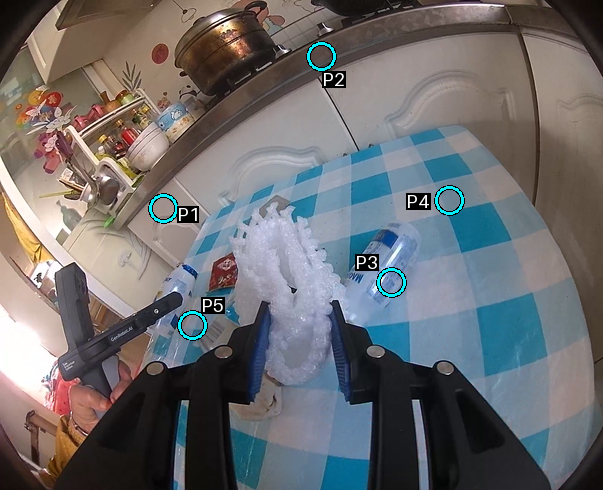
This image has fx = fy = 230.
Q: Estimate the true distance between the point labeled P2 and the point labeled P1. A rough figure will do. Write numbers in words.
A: Five hundred seventy-four millimetres
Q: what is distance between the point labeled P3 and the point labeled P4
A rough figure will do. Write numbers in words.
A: One hundred thirty-three millimetres
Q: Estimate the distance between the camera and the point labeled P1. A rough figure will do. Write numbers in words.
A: Five hundred eighty-eight millimetres
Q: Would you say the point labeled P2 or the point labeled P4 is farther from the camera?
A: The point labeled P2
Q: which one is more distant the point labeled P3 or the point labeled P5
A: The point labeled P5
